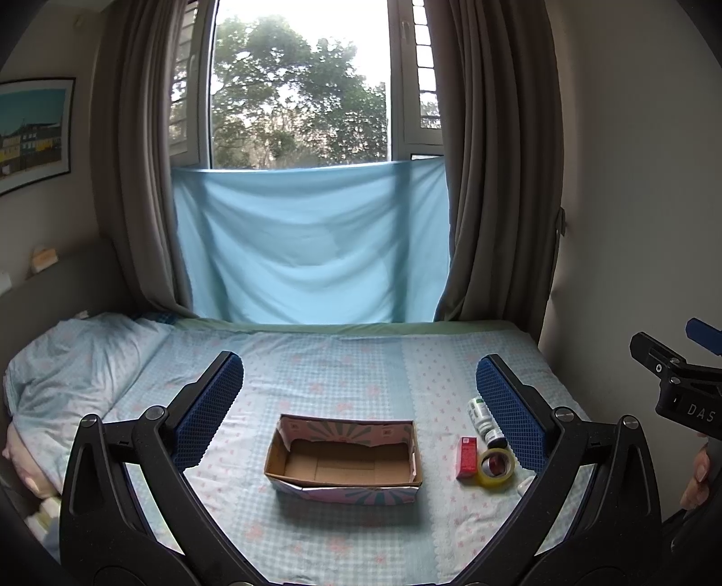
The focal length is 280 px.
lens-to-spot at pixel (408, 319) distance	1323 millimetres
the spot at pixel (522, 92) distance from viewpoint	720 millimetres
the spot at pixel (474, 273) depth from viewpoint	982 millimetres
